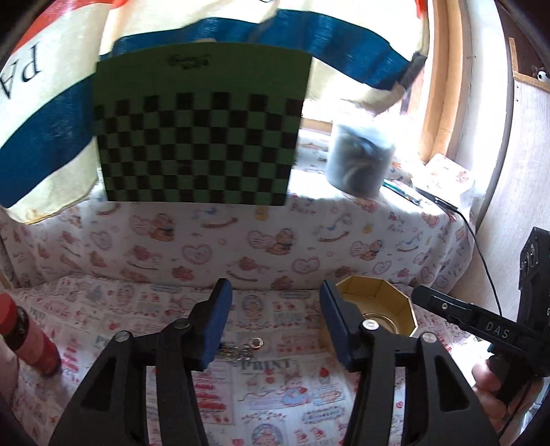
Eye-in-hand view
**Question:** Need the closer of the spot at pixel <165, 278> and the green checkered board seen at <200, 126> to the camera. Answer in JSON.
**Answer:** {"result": "green checkered board seen at <200, 126>"}

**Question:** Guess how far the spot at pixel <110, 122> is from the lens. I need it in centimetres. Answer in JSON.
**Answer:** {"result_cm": 11.4}

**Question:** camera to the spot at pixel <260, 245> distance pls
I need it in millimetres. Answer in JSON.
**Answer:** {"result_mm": 234}

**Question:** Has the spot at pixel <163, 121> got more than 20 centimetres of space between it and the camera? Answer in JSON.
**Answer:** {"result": false}

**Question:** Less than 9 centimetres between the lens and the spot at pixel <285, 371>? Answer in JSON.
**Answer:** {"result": false}

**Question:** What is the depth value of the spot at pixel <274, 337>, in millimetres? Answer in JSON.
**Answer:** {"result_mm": 221}

